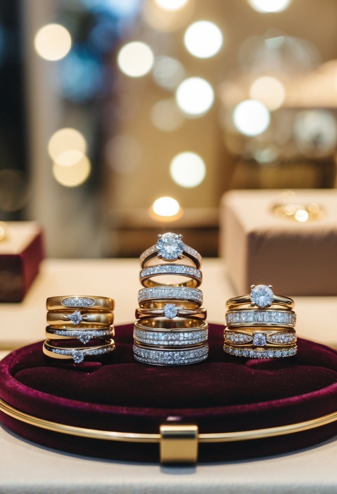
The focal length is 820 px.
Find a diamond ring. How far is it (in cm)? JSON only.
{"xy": [77, 351], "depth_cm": 25.1}
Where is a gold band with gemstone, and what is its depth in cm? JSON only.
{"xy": [80, 303], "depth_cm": 25.1}
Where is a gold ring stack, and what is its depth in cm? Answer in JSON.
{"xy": [170, 306], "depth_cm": 25.3}
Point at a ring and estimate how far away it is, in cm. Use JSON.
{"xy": [170, 354], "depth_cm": 24.7}
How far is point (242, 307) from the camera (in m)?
0.260
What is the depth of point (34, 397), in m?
0.228
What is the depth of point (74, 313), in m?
0.253
